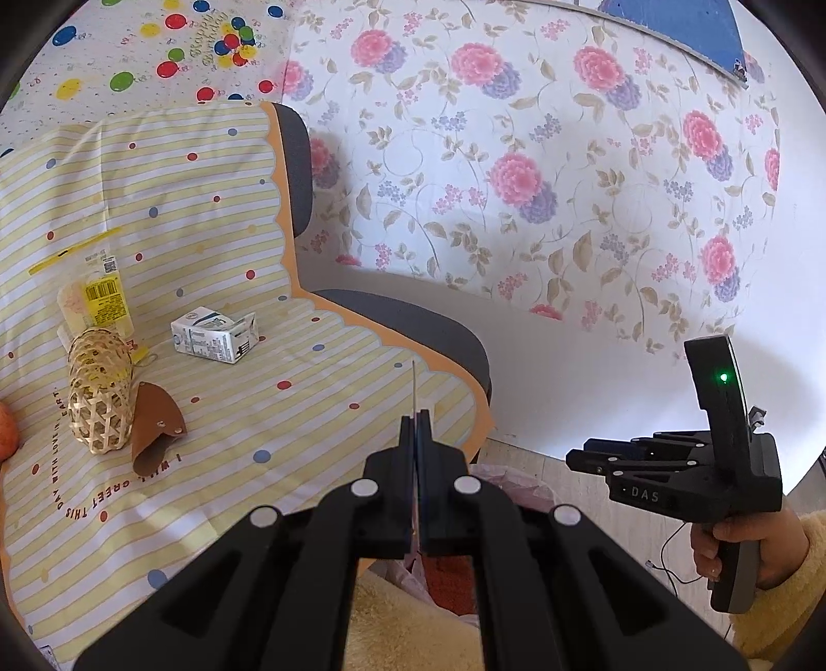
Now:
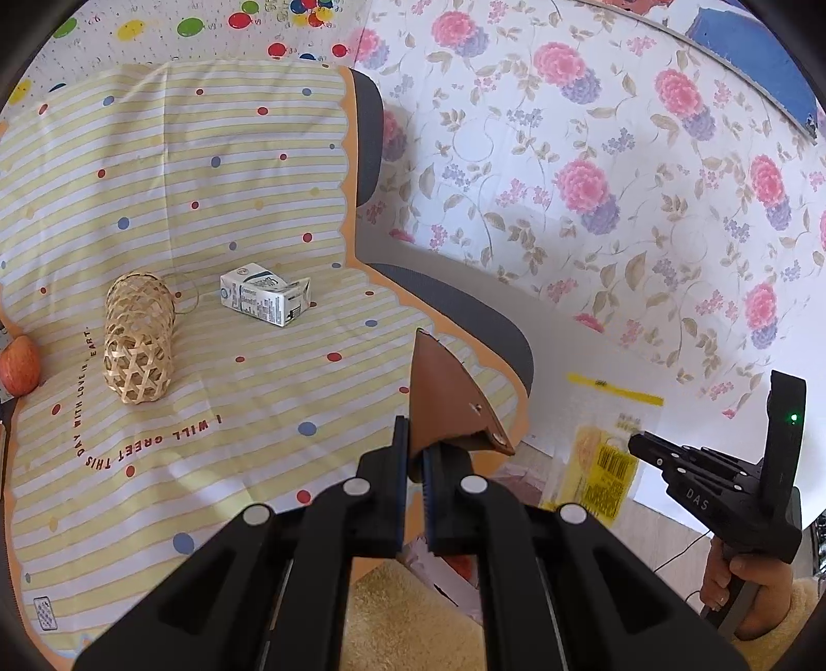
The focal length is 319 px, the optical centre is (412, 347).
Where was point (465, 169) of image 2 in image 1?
[399, 183]
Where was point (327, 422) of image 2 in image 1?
[281, 447]
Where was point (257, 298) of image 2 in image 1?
[206, 339]
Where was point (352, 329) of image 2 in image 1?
[301, 355]
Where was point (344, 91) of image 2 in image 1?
[268, 126]
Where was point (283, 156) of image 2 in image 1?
[216, 198]
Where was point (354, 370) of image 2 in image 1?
[305, 394]
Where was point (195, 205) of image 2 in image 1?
[139, 257]
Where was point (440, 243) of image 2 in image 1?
[385, 261]
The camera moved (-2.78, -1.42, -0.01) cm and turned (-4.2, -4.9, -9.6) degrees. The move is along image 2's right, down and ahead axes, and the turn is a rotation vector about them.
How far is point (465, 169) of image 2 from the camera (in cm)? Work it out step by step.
In image 1: (399, 183)
Lens distortion: too large to triangulate
Depth ≈ 61.0 cm
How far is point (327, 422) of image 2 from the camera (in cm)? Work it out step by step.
In image 1: (281, 447)
Lens distortion: too large to triangulate
Depth ≈ 25.0 cm
